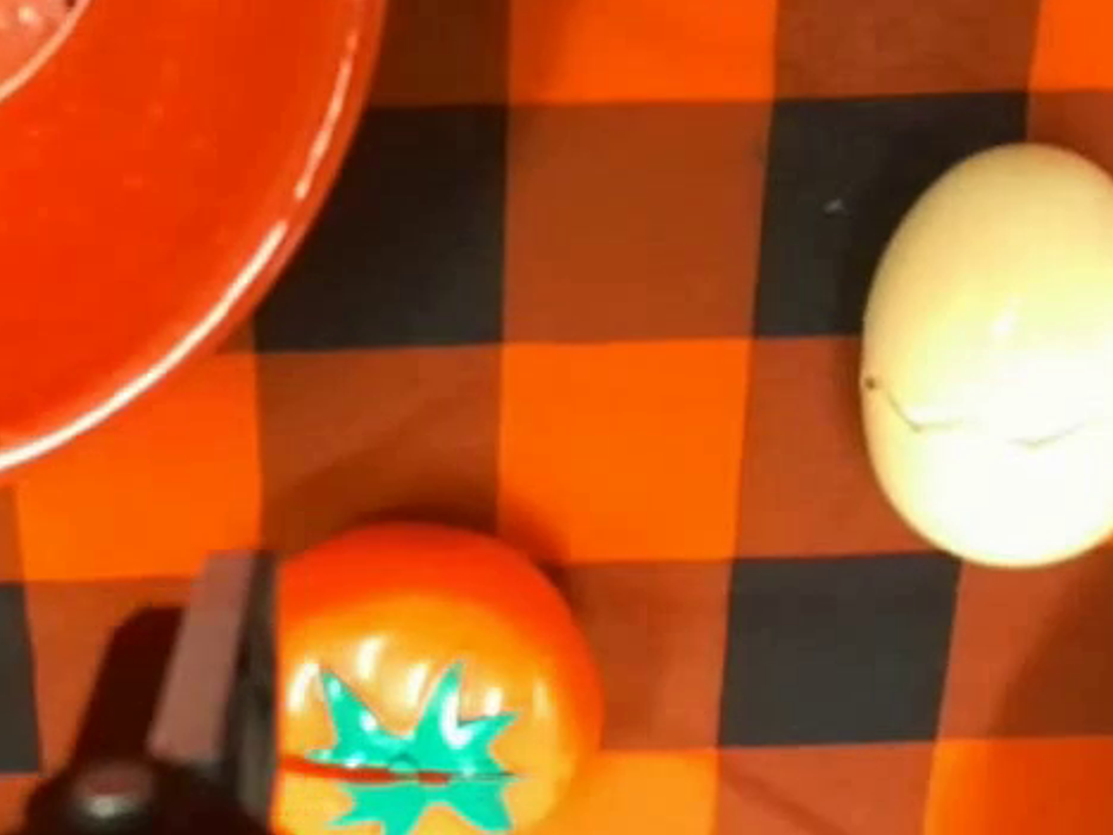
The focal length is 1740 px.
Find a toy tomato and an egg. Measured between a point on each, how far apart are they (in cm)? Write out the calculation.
Toy tomato: at (434, 650), depth ~ 26.6 cm
Egg: at (1026, 305), depth ~ 25.0 cm
Offset in the image plane ~ 9.9 cm
Depth offset = 26.6 - 25.0 = 1.6 cm
Straight-line distance = sqrt(offset in the image plane**2 + depth offset**2) = sqrt(9.9**2 + 1.6**2) = 10.0 cm
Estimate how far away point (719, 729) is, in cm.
31.3
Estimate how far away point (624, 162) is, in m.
0.273
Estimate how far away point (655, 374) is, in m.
0.286
